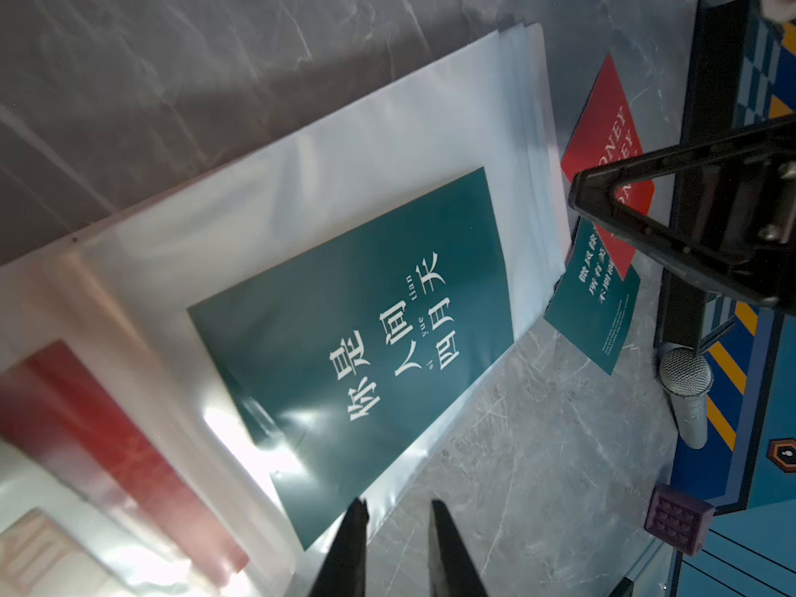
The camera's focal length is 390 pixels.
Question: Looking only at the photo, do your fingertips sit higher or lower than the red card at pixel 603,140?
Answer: In the photo, the fingertips appear lower than the red card at pixel 603,140.

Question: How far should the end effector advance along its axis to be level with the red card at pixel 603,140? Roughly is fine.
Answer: Approx. 9 in.

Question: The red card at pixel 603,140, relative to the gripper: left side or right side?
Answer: The answer is right.

